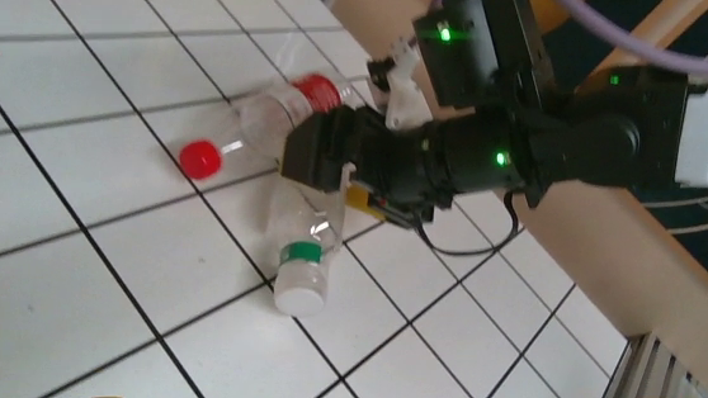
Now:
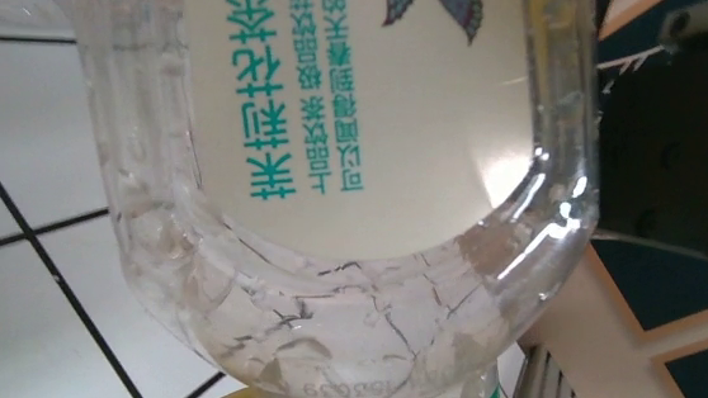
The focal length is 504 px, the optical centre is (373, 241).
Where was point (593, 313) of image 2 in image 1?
[691, 299]
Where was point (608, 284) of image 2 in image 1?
[699, 271]
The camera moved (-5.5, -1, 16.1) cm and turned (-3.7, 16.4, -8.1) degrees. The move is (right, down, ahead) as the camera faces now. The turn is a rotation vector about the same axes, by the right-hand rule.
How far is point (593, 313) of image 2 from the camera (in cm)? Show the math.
Same point in image 1: (691, 299)
Lens distortion: small
Corrected for the turn = (691, 299) rotated by (3.7, -16.4, 8.1) degrees = (508, 290)
Parallax in x = 508 - 593 = -85 px
Pixels from centre = 508 - 373 = 135 px
Depth = (focal length * move right - pixels from centre * move ahead) / parallax = (504 * (-5.5) - 135 * 16.1) / (-85) = (-2772 - 2173.5) / (-85) = -4945.5 / (-85) = 58.2 cm
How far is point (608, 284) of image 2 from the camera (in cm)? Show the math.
Same point in image 1: (699, 271)
Lens distortion: small
Corrected for the turn = (699, 271) rotated by (3.7, -16.4, 8.1) degrees = (518, 267)
Parallax in x = 518 - 608 = -90 px
Pixels from centre = 518 - 373 = 145 px
Depth = (focal length * move right - pixels from centre * move ahead) / parallax = (504 * (-5.5) - 145 * 16.1) / (-90) = (-2772 - 2334.5) / (-90) = -5106.5 / (-90) = 56.7 cm
